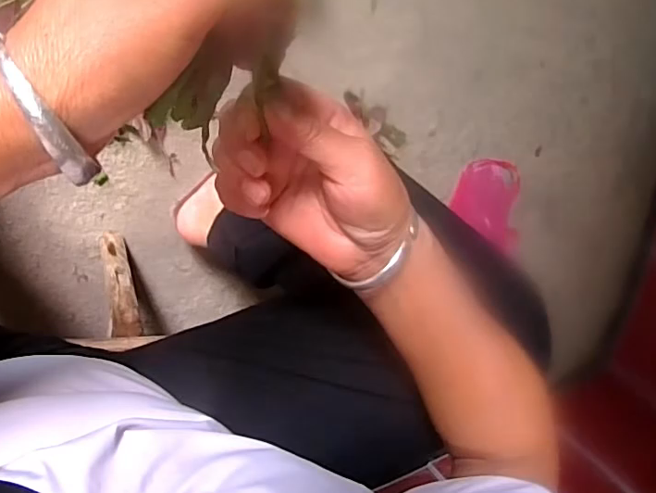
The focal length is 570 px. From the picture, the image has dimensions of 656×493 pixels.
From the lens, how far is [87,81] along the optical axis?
140 millimetres

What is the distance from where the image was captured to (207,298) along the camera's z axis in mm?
770

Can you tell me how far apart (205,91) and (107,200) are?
0.49 m

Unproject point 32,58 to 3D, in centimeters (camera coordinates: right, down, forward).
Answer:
(-7.9, -5.1, 13.3)

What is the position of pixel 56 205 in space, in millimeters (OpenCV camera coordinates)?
(-310, -45, 600)

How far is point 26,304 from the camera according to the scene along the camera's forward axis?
2.089 ft

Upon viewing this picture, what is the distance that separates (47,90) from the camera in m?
0.14

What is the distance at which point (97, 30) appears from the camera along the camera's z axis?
136mm

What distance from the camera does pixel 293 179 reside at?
1.007ft

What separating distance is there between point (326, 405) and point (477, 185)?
1.968 ft

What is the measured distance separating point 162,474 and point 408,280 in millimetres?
170

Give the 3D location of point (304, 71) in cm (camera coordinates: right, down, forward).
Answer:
(-2.7, -22.7, 72.0)

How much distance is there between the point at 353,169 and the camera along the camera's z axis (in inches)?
10.47

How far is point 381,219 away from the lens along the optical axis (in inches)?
11.27

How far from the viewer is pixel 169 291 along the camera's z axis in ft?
2.41
